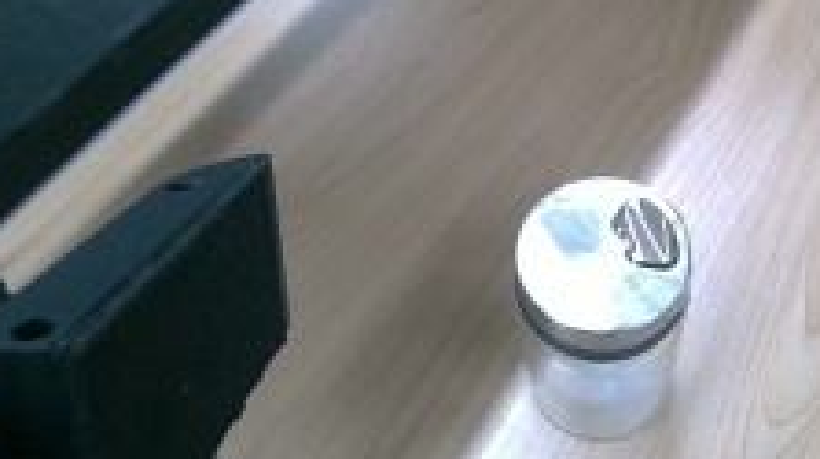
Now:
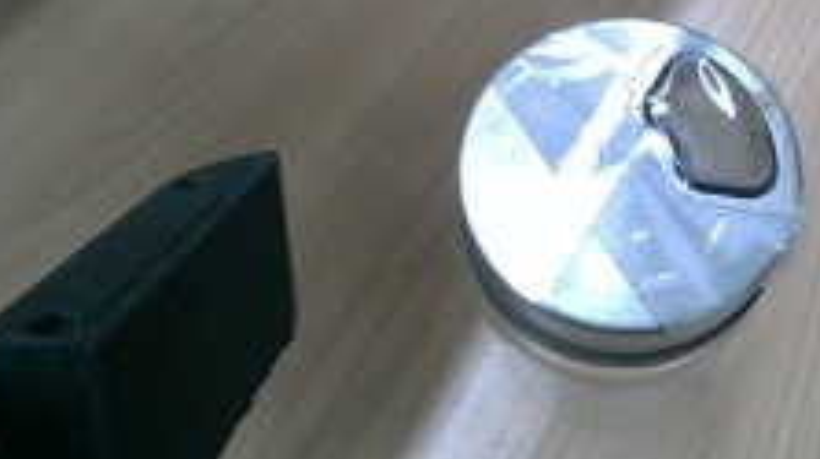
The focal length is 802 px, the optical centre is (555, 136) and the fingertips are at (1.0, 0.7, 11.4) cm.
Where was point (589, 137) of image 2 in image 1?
[584, 238]
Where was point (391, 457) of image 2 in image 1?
[456, 458]
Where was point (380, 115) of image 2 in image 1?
[453, 233]
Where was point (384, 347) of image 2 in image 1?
[452, 385]
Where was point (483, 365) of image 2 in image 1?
[518, 399]
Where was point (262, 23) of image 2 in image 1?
[373, 170]
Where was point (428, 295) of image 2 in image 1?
[483, 351]
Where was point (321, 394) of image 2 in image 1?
[410, 415]
